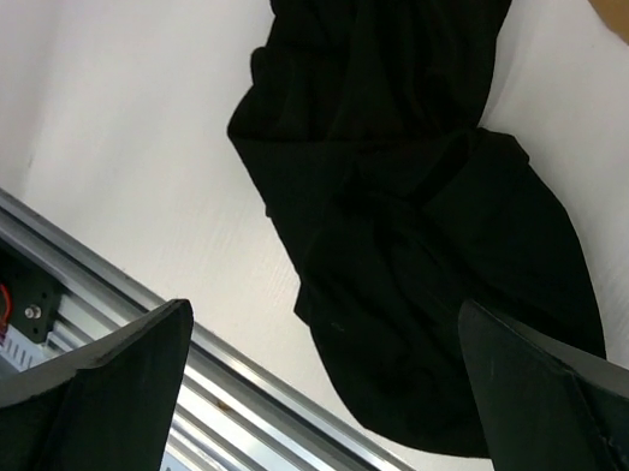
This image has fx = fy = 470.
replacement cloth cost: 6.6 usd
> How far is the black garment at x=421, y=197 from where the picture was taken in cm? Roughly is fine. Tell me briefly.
26 centimeters.
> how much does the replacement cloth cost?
the replacement cloth costs 6.6 usd.
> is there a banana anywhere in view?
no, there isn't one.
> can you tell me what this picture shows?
a wrist camera view of a crumpled black cloth on a white tabletop, with two dark gripper fingers at the bottom and a silver metal rail along the lower left.
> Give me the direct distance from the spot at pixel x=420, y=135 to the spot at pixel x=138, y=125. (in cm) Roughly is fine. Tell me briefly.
Roughly 24 centimeters.
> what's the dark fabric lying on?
it's lying on a white surface, next to a metal rail.
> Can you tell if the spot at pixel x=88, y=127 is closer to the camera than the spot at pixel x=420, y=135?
no
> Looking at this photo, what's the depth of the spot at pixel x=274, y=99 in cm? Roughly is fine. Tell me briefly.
The depth is 30 centimeters.
